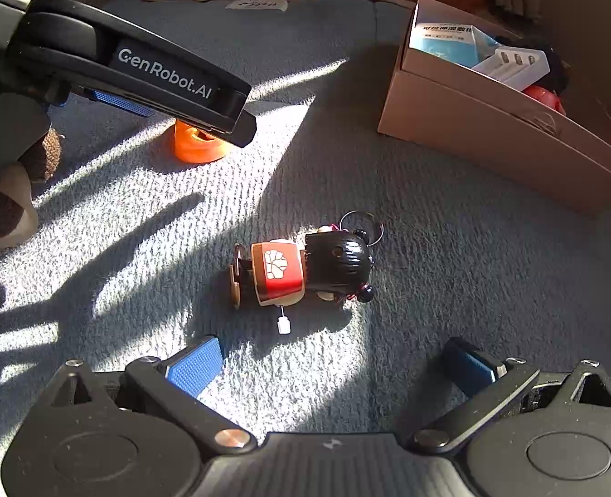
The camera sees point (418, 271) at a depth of 16.8 centimeters.
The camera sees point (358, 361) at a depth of 14.3 centimeters.
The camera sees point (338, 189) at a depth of 19.8 centimeters.
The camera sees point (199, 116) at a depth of 9.9 centimeters.
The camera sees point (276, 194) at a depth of 19.4 centimeters.
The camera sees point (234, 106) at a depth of 10.3 centimeters.
